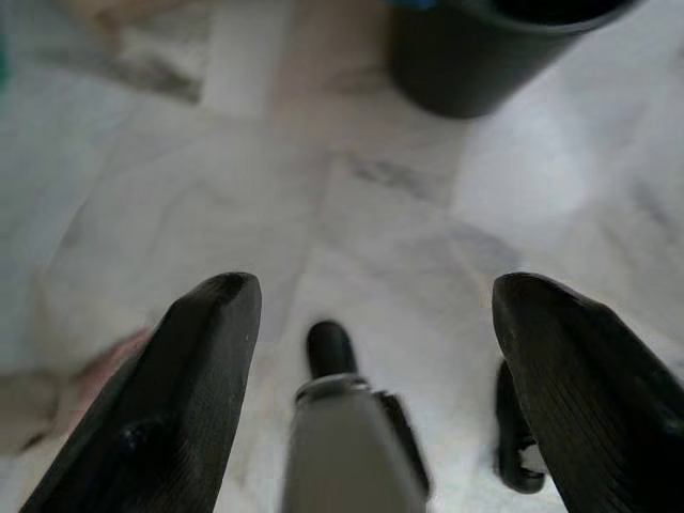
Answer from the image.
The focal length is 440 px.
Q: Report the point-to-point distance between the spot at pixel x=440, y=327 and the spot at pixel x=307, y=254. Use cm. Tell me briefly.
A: 23.0 centimetres
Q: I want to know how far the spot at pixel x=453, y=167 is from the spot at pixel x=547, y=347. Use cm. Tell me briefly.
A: Close to 64.9 centimetres.
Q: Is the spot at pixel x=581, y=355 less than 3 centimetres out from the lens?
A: No.
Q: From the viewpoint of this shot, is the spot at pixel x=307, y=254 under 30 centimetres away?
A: No.
